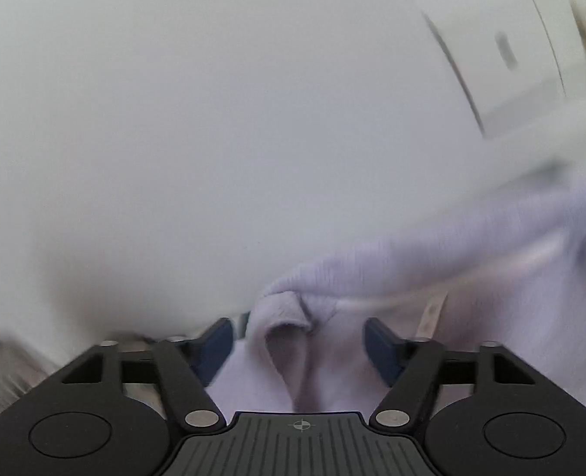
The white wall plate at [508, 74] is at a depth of 166 mm.
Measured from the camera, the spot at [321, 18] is 166 mm away.
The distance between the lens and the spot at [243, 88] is 199 mm.
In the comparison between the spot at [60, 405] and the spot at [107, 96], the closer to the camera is the spot at [60, 405].
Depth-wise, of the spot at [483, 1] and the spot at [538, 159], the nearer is the spot at [483, 1].
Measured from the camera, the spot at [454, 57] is 168 mm away.
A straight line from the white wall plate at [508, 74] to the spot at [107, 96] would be 287 mm long.
